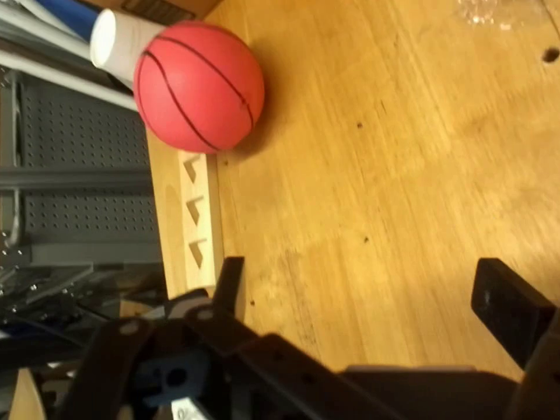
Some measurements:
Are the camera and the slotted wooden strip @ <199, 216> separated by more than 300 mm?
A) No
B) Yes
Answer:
B
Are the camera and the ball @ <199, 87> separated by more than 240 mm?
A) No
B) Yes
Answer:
B
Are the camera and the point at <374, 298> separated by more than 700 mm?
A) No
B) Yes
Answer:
A
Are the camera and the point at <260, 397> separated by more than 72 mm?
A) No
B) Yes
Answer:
B
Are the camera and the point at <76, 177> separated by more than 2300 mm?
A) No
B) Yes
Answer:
A
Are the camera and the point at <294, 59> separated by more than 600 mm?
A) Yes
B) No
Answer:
B
